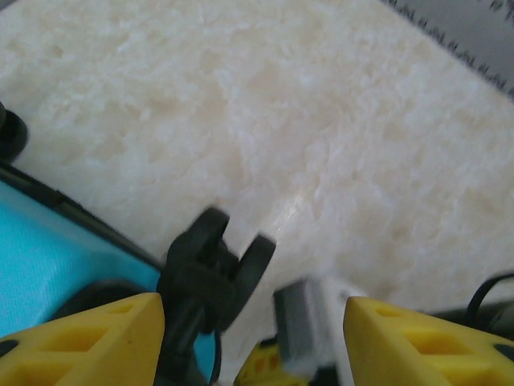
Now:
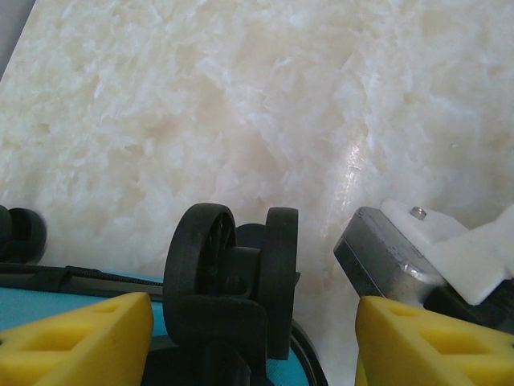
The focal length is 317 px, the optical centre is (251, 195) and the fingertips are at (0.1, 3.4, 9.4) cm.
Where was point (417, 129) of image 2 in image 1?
[352, 199]
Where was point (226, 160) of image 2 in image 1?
[205, 155]
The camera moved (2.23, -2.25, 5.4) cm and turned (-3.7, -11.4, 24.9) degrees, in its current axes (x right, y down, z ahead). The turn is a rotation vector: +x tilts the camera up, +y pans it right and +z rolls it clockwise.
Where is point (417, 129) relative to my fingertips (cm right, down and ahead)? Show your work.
Same point in image 1: (352, 199)
Lens distortion: small, but the point shifts too little to triangulate reliably
Depth: about 28.6 cm
Right of the camera: about 15.1 cm
Down from the camera: about -6.1 cm
Offset = (right, down, depth) - fingertips = (15.1, -6.1, 28.6) - (0.1, 3.4, 9.4) = (15.0, -9.5, 19.2) cm
If I closed now, would that point be between the fingertips? no
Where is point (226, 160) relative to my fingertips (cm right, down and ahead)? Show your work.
Same point in image 1: (205, 155)
Lens distortion: small
Without the rotation = (205, 155) rotated by (3.7, 11.4, -24.9) degrees = (249, 145)
Parallax in x = 249 - 226 = 23 px
Pixels from centre = 249 - 251 = -2 px
Depth = (focal length * move right - pixels from centre * move ahead) / parallax = (317 * 2.23 - (-2) * 5.4) / 23 = (706.91 - (-10.8)) / 23 = 717.71 / 23 = 31.2 cm
Right of the camera = (x - centre x) * depth / focal length = (226 - 251) * 31.2 / 317 = -2.5 cm
Down from the camera = (y - centre y) * depth / focal length = (160 - 195) * 31.2 / 317 = -3.4 cm
Offset = (right, down, depth) - fingertips = (-2.5, -3.4, 31.2) - (0.1, 3.4, 9.4) = (-2.6, -6.8, 21.8) cm
If I closed now, would that point be between the fingertips? no
